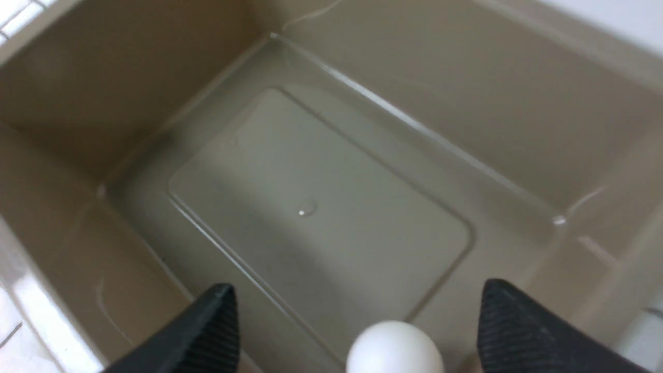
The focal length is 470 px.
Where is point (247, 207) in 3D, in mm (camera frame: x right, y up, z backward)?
(-55, -7, -277)

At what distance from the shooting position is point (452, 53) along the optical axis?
0.24m

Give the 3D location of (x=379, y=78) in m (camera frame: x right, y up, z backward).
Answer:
(0.024, 0.072, -0.292)

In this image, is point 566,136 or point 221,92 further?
point 221,92

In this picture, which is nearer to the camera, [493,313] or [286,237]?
[493,313]

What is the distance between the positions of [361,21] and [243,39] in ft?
0.30

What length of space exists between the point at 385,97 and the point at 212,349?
221 millimetres

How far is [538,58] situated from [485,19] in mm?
29

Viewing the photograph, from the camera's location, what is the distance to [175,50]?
0.30m

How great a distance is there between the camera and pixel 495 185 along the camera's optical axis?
25.4 cm

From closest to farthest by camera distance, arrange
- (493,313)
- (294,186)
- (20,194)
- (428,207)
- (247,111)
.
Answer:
(493,313) → (20,194) → (428,207) → (294,186) → (247,111)

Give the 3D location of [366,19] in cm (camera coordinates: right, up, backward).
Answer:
(1.5, 10.1, -27.1)

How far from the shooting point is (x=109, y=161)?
11.92 inches

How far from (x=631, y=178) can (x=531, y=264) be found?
0.06 meters

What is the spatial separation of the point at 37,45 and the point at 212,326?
0.740 ft

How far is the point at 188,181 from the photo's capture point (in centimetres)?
29.2

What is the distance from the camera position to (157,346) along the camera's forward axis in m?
0.09

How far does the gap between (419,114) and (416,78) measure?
0.02 m

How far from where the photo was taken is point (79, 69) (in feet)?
0.88

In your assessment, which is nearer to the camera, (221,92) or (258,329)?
(258,329)

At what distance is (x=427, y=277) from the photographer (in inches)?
9.59

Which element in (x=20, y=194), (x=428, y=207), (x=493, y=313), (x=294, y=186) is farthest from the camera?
(x=294, y=186)

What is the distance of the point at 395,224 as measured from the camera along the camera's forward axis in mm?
258
